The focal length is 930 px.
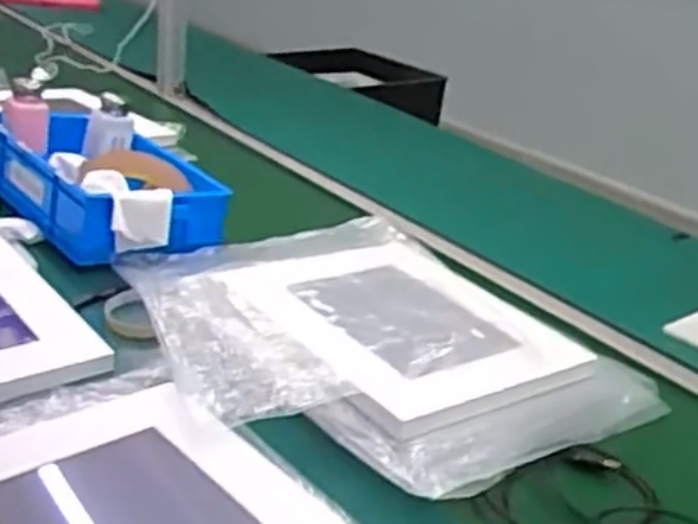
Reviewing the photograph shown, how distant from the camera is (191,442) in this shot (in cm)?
76.1

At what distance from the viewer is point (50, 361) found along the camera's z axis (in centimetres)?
88.7

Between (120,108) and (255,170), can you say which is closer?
(120,108)

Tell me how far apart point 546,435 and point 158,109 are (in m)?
1.408

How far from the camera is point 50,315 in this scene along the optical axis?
3.135ft

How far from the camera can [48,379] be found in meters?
0.863

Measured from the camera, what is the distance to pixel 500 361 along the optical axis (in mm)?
885

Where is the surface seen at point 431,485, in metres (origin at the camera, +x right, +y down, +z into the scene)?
(0.065, 0.178, 0.738)

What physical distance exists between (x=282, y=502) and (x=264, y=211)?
110.4cm

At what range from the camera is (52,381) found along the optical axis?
865mm

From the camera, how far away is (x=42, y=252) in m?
1.192

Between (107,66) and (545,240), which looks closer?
(545,240)

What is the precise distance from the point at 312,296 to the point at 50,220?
0.421m

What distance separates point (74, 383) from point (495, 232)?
134.6 centimetres

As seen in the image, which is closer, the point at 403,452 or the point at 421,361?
the point at 403,452

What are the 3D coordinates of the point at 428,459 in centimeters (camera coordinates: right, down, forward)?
(6.5, 16.1, 76.2)

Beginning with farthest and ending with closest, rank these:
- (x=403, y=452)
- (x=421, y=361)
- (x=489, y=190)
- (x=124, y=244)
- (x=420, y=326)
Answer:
(x=489, y=190) > (x=124, y=244) > (x=420, y=326) > (x=421, y=361) > (x=403, y=452)

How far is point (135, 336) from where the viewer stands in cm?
99.5

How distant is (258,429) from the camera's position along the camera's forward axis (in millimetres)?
782

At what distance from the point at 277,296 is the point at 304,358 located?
5.36 inches

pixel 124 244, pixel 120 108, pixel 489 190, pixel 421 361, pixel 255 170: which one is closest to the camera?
pixel 421 361

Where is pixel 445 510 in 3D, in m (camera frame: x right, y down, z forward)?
(0.075, 0.194, 0.724)

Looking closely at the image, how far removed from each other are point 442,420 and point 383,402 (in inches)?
2.07
